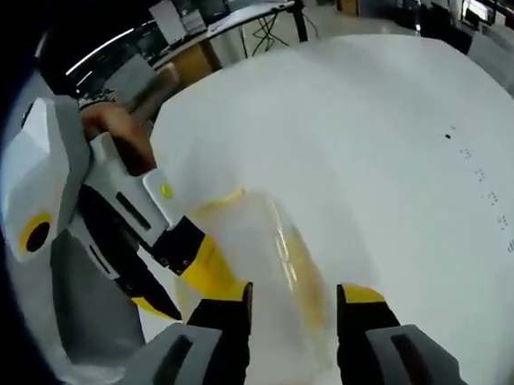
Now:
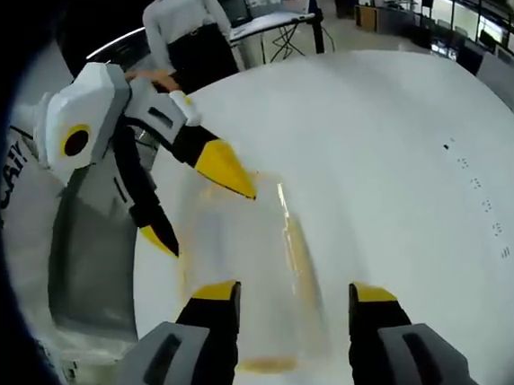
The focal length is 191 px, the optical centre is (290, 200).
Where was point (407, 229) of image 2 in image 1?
[411, 232]
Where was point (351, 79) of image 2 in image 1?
[339, 68]
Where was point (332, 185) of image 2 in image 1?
[328, 190]
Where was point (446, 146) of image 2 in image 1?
[447, 136]
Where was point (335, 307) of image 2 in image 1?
hidden
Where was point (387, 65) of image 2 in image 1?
[376, 50]
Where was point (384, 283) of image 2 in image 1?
[390, 291]
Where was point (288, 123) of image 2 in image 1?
[275, 123]
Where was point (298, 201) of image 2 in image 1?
[294, 211]
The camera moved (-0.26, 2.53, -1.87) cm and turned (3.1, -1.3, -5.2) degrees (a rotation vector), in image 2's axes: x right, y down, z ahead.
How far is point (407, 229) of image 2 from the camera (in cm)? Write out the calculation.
In image 1: (411, 232)
Lens distortion: too large to triangulate
Estimated depth ~ 20.0 cm
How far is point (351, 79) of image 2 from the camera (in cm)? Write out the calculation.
In image 1: (339, 68)
Lens distortion: too large to triangulate
Estimated depth ~ 37.8 cm
